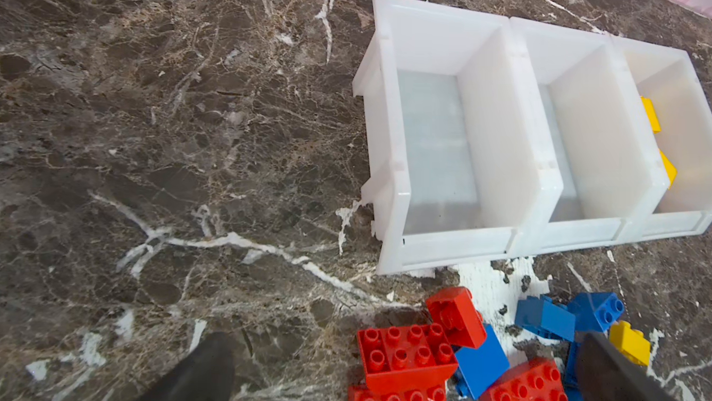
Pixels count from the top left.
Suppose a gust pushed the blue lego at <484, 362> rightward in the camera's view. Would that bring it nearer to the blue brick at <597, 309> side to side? Yes
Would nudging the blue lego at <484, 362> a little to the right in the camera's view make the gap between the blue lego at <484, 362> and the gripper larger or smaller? Larger
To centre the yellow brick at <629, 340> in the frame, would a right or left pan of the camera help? Right
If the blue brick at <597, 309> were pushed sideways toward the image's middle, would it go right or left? Left
